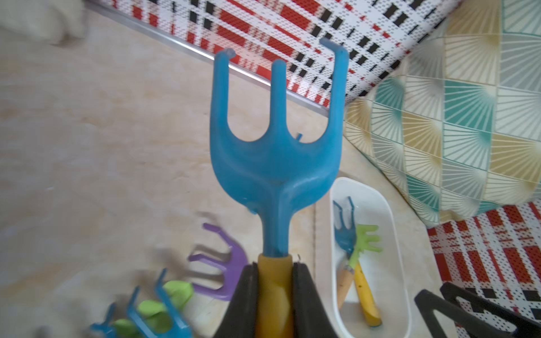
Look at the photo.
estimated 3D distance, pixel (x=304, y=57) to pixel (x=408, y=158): 14 inches
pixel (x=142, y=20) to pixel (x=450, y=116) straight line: 26 inches
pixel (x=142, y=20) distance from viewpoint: 17 inches
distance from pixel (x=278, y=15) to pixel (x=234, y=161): 17 inches
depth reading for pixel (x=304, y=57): 19 inches
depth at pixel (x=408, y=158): 17 inches
